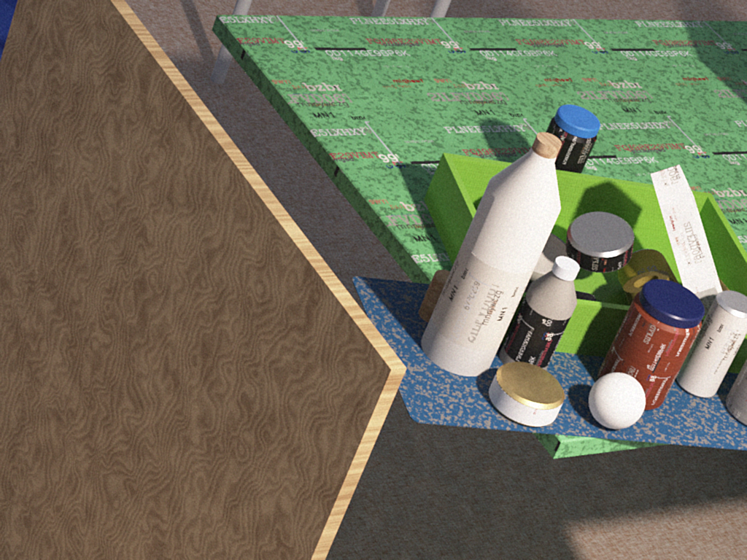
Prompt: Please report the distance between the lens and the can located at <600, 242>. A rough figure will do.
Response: ~3.0 metres

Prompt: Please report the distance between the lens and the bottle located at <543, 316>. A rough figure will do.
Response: ~2.8 metres

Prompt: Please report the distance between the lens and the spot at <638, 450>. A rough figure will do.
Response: ~4.2 metres

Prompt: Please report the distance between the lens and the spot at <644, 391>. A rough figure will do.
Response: ~2.9 metres

